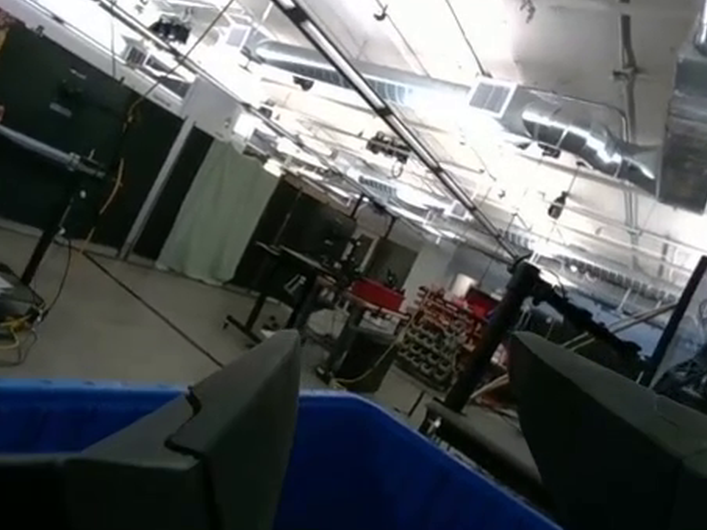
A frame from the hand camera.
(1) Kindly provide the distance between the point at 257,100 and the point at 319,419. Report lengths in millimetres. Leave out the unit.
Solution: 5536
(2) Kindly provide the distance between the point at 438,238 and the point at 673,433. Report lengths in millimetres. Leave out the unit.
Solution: 5721
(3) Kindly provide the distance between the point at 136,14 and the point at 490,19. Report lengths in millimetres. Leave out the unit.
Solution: 3513
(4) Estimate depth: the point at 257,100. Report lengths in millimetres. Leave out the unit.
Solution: 5661
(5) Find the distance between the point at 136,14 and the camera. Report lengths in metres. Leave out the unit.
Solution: 4.926
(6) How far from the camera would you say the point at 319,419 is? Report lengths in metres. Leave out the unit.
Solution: 0.610
